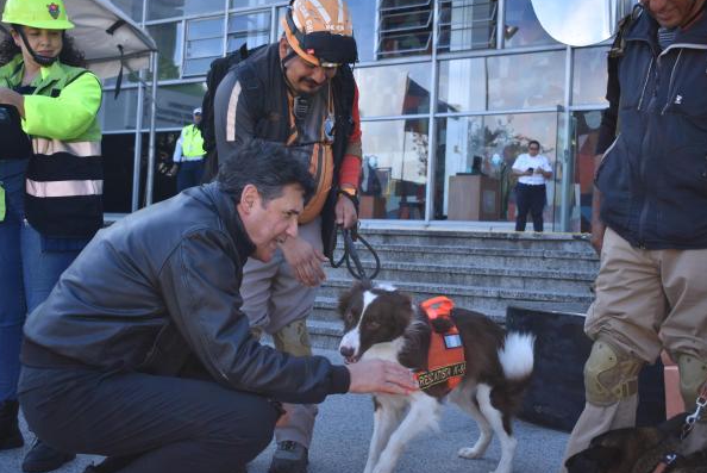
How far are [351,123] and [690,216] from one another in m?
1.83

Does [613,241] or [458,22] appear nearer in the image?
[613,241]

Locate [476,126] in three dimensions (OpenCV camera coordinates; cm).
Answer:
(198, -176, 1282)

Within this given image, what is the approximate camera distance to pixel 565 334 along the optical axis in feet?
16.1

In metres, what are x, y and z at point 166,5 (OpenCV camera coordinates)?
(-3.83, -4.72, 16.22)

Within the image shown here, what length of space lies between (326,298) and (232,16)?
8.64 meters

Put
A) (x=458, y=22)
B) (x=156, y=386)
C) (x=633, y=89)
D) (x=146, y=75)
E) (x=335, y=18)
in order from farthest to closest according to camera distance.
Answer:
(x=146, y=75)
(x=458, y=22)
(x=335, y=18)
(x=633, y=89)
(x=156, y=386)

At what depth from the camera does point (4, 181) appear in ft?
12.8

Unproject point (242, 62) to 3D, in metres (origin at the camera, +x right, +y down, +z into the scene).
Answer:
(-0.54, -0.84, 3.84)

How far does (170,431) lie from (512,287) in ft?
20.0

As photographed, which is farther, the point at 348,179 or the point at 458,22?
the point at 458,22

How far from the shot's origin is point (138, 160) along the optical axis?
53.2ft

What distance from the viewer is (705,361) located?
111 inches

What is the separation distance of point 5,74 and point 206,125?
3.58 ft

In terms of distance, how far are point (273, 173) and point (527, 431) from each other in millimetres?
3104

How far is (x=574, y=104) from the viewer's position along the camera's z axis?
12.0 meters

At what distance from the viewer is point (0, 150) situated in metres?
3.83

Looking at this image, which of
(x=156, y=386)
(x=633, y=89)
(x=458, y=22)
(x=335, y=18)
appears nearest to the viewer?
(x=156, y=386)

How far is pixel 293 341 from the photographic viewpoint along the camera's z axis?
13.0ft

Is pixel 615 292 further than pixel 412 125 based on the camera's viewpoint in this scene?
No

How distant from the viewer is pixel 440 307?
170 inches

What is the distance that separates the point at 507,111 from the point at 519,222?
2022 mm

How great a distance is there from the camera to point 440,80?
520 inches
